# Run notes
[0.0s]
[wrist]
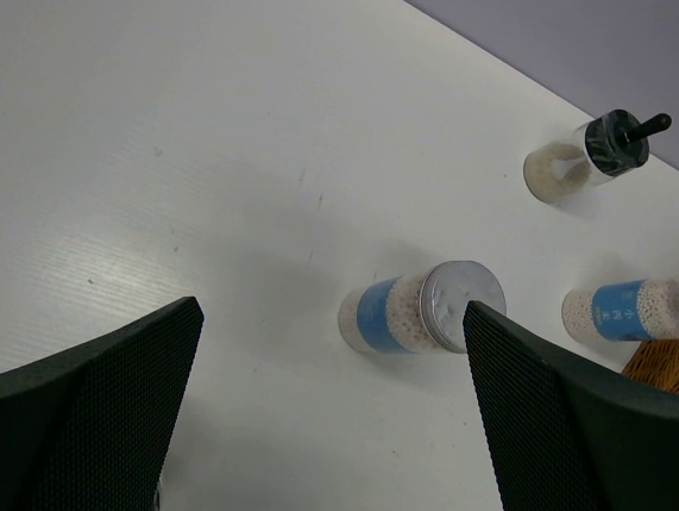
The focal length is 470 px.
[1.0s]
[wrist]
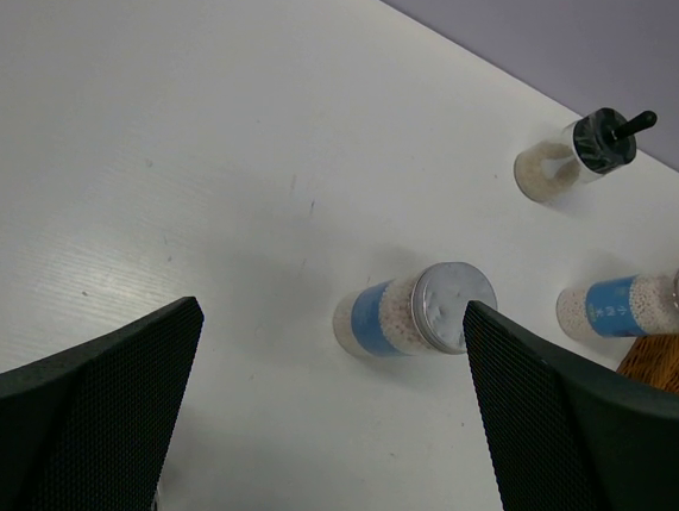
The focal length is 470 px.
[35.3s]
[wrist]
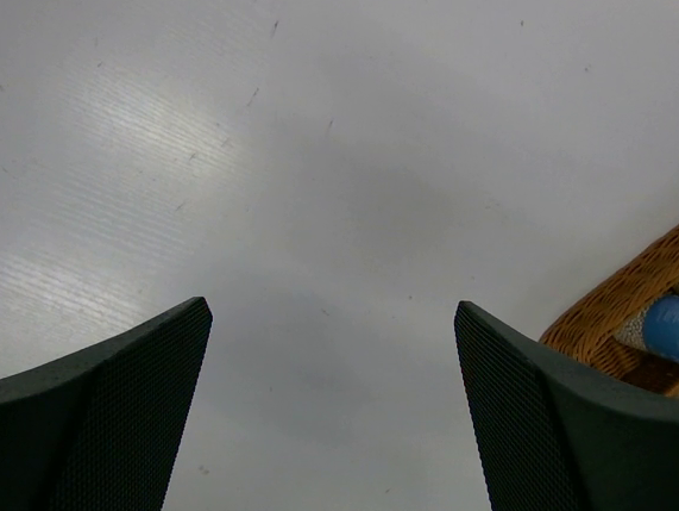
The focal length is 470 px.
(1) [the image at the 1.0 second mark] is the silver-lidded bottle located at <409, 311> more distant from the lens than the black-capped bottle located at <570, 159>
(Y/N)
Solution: N
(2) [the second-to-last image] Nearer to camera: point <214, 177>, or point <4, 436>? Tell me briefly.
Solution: Should be point <4, 436>.
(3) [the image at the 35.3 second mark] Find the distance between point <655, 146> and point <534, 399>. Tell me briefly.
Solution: approx 483 millimeters
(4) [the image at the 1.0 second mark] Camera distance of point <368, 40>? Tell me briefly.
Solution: Maybe 485 millimeters.
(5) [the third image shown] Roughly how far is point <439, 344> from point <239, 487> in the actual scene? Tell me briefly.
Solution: approx 209 millimeters
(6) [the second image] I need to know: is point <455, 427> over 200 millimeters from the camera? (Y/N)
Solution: Y
